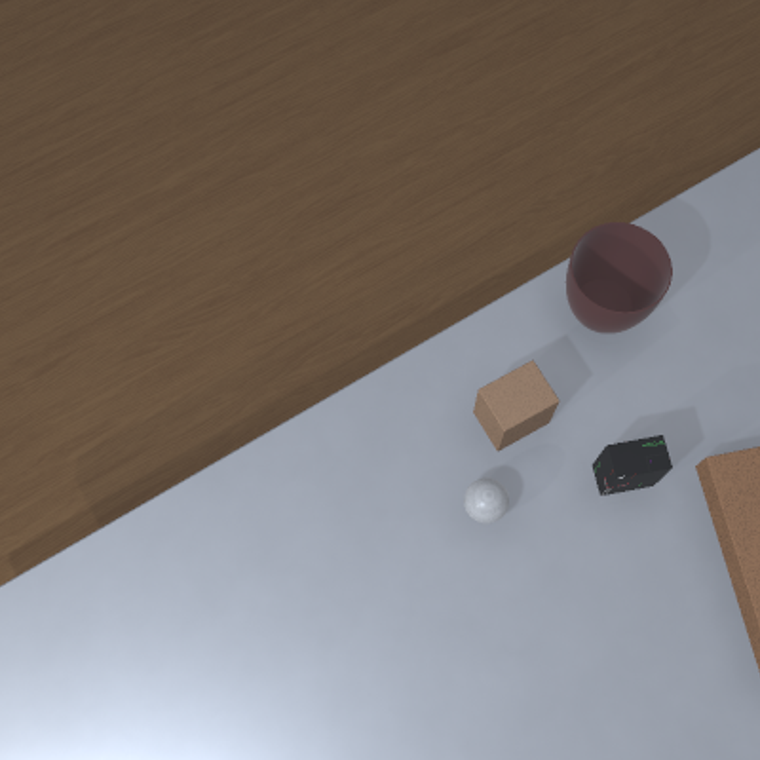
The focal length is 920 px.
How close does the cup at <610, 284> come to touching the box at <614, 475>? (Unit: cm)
11
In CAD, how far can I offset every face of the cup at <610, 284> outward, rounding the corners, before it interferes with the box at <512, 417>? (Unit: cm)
7
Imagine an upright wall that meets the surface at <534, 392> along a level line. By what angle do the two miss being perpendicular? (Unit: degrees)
0
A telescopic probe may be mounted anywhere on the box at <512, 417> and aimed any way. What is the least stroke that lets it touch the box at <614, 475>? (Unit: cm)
6
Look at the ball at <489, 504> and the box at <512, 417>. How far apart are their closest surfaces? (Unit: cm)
3
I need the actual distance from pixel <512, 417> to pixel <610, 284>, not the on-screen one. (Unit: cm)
21
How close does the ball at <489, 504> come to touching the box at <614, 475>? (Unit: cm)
9
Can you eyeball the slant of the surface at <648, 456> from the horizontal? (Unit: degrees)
0
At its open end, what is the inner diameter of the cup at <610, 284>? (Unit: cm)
9
